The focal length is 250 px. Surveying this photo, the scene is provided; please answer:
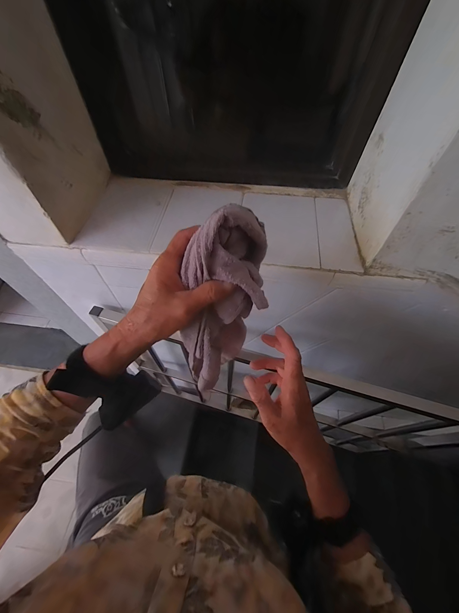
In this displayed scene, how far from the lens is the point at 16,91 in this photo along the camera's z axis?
33.6 cm

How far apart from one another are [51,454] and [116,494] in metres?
0.303

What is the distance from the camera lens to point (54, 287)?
22.42 inches

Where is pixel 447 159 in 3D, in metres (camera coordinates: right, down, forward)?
(0.240, -0.162, 0.275)

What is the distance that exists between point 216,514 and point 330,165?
645mm

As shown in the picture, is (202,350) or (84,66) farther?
(84,66)

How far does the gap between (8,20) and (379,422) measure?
1.561 metres

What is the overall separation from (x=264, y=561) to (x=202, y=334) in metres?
0.222

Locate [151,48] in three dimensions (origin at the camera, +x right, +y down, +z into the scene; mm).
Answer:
(-492, -1637, 1580)

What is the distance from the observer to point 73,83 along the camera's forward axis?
1.409 ft

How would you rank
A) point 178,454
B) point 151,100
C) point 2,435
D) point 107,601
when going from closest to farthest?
point 107,601 → point 2,435 → point 178,454 → point 151,100

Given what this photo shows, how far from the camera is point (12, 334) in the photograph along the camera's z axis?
136.5 cm

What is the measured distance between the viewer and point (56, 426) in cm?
25.8

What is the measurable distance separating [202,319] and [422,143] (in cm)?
35.1

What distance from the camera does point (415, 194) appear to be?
313 mm

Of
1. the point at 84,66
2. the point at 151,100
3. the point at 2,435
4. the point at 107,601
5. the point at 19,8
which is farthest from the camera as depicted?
the point at 151,100

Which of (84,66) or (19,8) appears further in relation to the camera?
(84,66)

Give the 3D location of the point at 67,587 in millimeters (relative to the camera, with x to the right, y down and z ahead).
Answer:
(-121, 209, 186)

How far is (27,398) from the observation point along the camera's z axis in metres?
0.246

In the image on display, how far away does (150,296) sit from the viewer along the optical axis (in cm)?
24.6

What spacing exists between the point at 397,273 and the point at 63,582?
0.538 m

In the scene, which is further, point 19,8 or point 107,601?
point 19,8

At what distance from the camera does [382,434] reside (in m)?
0.766
